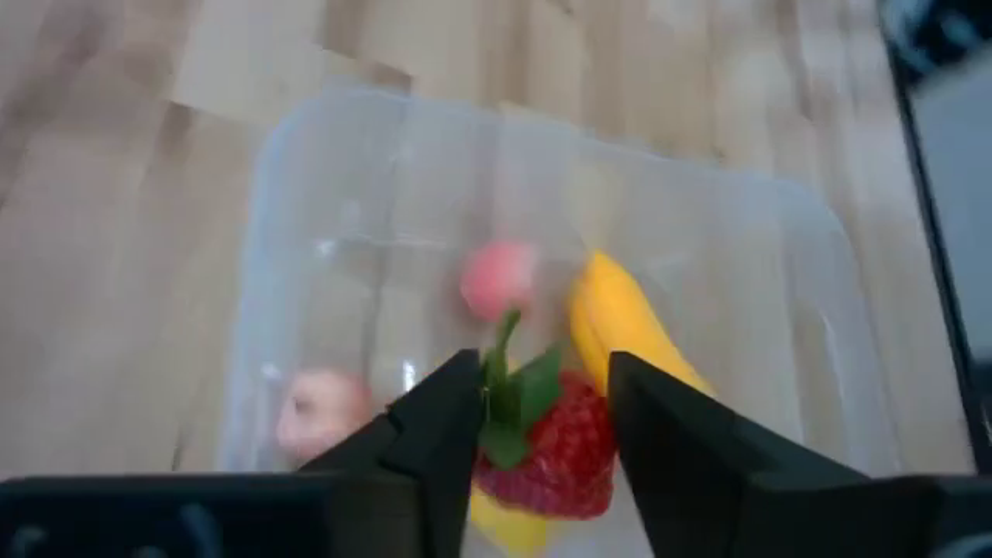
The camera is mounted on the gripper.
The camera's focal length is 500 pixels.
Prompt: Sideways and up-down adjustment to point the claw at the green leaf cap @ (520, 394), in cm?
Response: left by 0.6, then down by 0.4

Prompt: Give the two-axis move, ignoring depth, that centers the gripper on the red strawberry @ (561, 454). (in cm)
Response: right by 0.3, then down by 1.6

